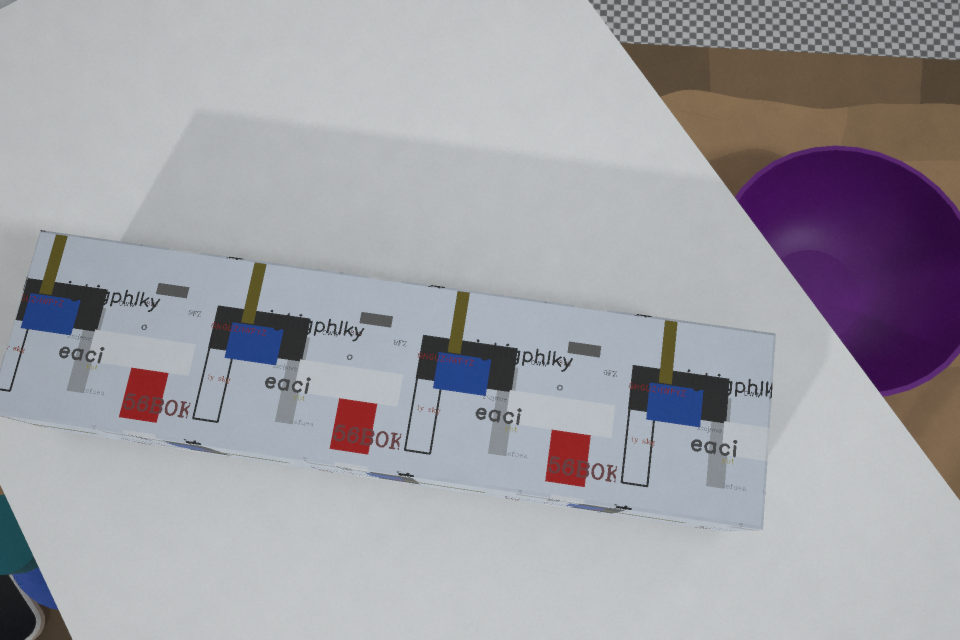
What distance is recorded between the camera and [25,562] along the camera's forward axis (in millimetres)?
326

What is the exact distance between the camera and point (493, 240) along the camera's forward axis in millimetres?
257

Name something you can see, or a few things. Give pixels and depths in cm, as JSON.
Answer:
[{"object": "box", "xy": [394, 381], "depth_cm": 20.9}]

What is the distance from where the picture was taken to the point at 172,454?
242 mm

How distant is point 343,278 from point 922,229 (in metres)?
0.443

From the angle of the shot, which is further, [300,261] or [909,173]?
[909,173]

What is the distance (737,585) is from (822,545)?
0.026m

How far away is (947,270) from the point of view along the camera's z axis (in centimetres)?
52.1

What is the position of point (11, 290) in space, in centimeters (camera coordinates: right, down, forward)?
(-13.8, -0.9, 25.5)

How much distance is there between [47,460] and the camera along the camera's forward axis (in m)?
0.242

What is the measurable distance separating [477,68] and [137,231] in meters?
0.116

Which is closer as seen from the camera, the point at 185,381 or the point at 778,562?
the point at 185,381

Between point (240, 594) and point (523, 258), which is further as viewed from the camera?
point (523, 258)

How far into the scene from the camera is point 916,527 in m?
0.235

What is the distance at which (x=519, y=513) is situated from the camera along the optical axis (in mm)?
237

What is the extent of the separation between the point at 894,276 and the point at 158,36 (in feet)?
1.513

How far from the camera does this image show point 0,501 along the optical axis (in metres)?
0.332

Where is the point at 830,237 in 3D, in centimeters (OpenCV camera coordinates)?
(22.9, -5.4, 56.2)
